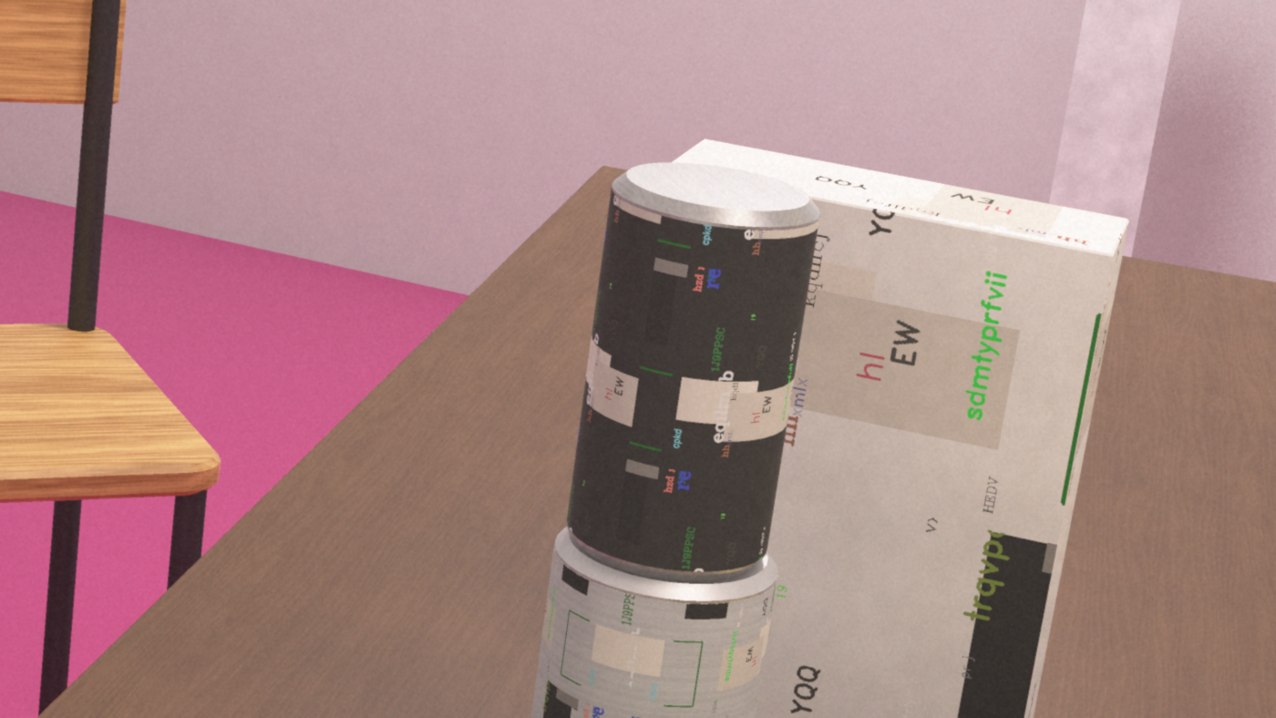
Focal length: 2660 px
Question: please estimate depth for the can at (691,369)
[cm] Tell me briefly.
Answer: 81.8 centimetres or so.

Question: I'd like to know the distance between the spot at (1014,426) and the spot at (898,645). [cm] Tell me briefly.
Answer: Looks like 9.6 centimetres.

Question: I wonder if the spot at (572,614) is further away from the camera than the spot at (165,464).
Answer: nope

